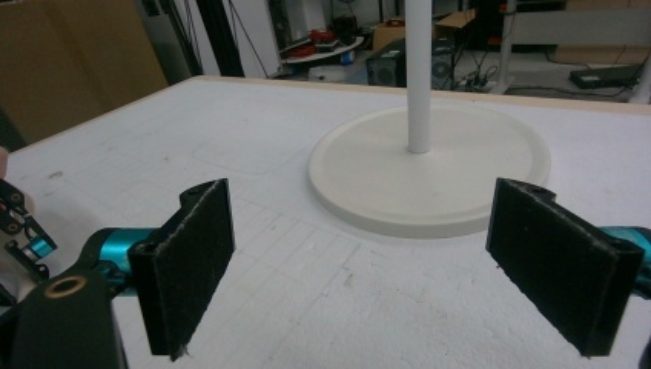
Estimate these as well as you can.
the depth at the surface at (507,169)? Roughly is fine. 259 millimeters
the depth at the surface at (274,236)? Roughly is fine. 261 millimeters
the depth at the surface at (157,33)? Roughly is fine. 2203 millimeters
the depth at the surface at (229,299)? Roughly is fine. 218 millimeters
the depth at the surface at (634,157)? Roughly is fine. 262 millimeters
